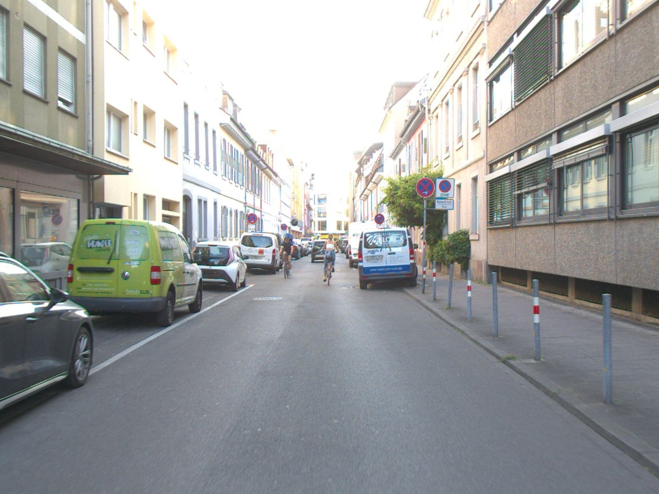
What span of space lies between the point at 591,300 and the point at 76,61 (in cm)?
1377

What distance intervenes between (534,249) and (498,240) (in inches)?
147

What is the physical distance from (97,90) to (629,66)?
13.9 meters

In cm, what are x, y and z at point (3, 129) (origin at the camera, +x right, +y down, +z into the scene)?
(-543, -186, 1204)

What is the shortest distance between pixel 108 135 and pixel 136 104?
3.62 metres

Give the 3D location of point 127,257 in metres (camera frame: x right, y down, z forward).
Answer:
(-3.44, 0.16, 12.24)

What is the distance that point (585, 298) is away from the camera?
14.8 m

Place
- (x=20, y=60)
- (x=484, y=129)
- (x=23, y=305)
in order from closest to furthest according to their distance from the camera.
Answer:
(x=23, y=305)
(x=20, y=60)
(x=484, y=129)

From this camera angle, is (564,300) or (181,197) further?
(181,197)

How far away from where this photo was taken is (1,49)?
1446 centimetres

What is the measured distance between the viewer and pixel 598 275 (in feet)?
42.9

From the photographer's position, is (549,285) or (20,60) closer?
(20,60)

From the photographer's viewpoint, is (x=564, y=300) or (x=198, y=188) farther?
(x=198, y=188)

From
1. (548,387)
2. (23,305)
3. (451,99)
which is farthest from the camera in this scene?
(451,99)

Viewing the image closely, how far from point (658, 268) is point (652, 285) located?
1.06ft

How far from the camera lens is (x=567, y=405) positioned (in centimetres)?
649

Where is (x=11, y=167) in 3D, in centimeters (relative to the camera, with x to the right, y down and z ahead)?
(-647, -155, 1472)

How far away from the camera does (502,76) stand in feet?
67.5

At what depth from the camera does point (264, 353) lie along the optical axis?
948cm

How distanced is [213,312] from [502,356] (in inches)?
292

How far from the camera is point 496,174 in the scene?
20894mm

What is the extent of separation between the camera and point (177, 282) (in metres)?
13.3

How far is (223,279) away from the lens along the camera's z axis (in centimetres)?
2191
